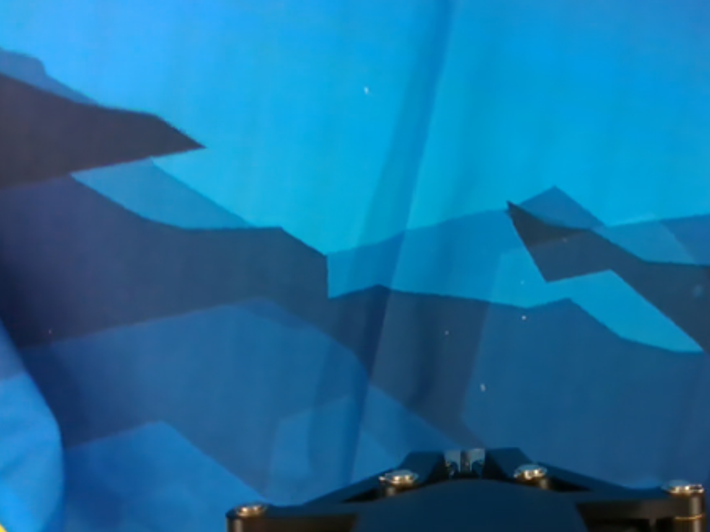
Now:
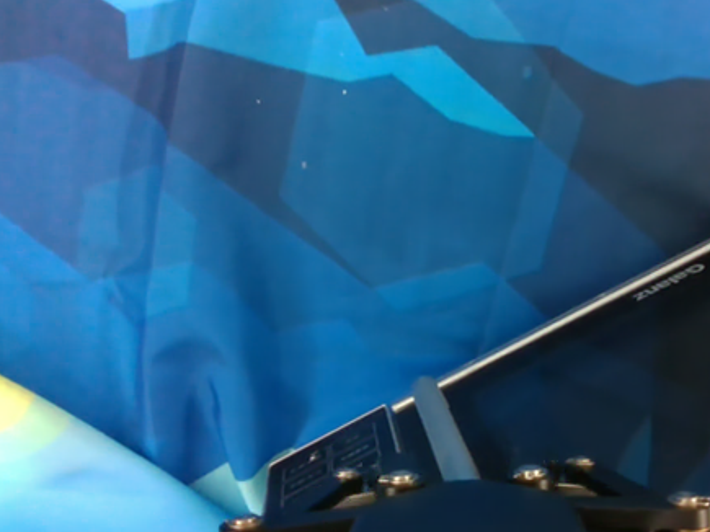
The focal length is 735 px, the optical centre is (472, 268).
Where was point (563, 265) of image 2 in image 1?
out of view
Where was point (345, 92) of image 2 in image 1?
[524, 317]
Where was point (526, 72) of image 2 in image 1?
[696, 291]
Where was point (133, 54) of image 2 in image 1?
[332, 293]
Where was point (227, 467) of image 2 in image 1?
out of view
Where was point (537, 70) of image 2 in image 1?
[708, 289]
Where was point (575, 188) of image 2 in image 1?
out of view
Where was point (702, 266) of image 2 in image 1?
out of view
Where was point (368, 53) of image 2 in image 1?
[547, 280]
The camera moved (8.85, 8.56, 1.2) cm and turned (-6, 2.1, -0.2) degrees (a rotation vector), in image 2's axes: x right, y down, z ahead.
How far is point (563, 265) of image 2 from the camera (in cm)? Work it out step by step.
Same point in image 1: out of view, so can't triangulate
Depth ≈ 48.0 cm
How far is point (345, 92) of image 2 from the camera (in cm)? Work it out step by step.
Same point in image 1: (524, 317)
Lens distortion: small
With the camera's turn undone = (524, 317) rotated by (6, -2.1, 0.2) degrees = (497, 240)
Disparity in x = 497 - 345 = 152 px
Pixels from centre = 497 - 472 = 25 px
Depth = (focal length · move right - pixels from centre · move ahead) / disparity = (735 · 8.85 - 25 · 1.2) / 152 = (6504.75 - 30) / 152 = 6474.75 / 152 = 42.6 cm
